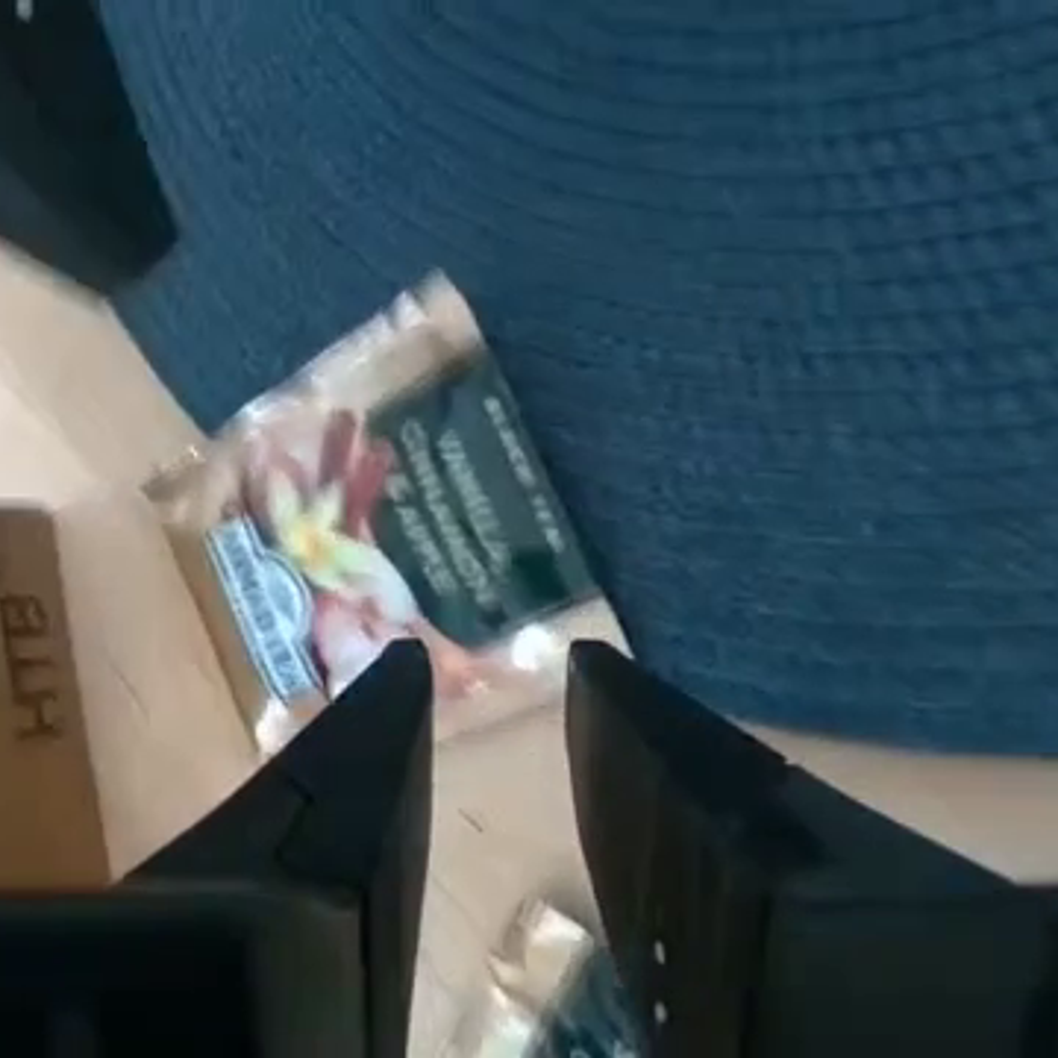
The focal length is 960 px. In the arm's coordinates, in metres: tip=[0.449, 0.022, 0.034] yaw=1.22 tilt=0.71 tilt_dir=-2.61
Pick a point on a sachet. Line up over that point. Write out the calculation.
Sachet: pixel (374, 530)
Going straight down, the gripper lands at: (648, 669)
Gap right in the picture ≈ -0.044 m
Gap up in the picture ≈ 0.022 m
Picture right, in the arm's axes = (cos(yaw), sin(yaw)) = (cos(1.22), sin(1.22)) = (0.344, 0.939)
Picture up, in the arm's axes = (-sin(yaw), cos(yaw)) = (-0.939, 0.344)
Move = gap right × picture right + gap up × picture up = -0.044 × (0.344, 0.939) + 0.022 × (-0.939, 0.344) = (-0.036, -0.034) m
Target = tip + move = (0.449, 0.022) + (-0.036, -0.034) = (0.413, -0.012) m
Length of the move = √((-0.036)² + (-0.034)²) = 0.050 m
Lined up already (within 0.02 m)? 0.050 ≥ 0.02, so no
